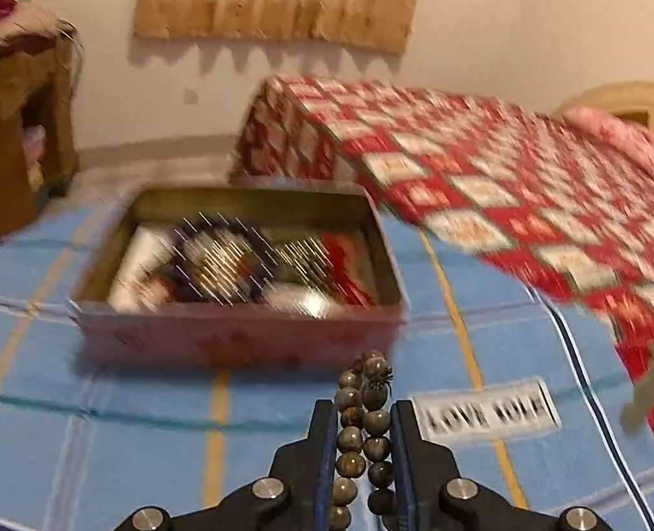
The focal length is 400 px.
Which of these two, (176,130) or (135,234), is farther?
(176,130)

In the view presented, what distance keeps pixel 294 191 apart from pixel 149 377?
0.188m

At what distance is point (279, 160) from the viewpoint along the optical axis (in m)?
1.065

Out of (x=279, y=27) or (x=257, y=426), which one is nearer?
(x=257, y=426)

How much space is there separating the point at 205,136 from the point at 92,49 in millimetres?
845

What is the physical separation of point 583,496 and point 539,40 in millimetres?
2897

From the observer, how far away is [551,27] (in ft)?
6.562

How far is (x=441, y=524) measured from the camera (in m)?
0.063

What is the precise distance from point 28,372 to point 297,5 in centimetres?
209.1

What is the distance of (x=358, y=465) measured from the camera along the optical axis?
10.3 cm

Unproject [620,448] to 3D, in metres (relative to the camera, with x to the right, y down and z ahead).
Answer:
(0.189, 0.114, 0.182)

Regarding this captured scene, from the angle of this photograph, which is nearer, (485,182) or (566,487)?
(566,487)

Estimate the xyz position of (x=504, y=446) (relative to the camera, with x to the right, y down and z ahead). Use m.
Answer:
(0.103, 0.104, 0.196)

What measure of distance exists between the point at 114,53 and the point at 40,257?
1898 mm

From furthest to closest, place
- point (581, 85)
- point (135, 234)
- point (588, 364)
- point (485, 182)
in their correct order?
point (581, 85) → point (485, 182) → point (135, 234) → point (588, 364)

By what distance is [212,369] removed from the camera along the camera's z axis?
0.225m

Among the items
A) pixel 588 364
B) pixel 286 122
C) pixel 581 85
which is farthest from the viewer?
pixel 581 85

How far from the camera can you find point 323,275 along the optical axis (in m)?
0.274

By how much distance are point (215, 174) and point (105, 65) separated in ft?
2.864

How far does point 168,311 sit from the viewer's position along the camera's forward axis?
0.200 m

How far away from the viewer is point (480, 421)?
8.33 inches

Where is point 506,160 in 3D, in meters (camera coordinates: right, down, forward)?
(0.364, -0.227, 0.740)

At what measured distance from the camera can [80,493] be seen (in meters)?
0.144
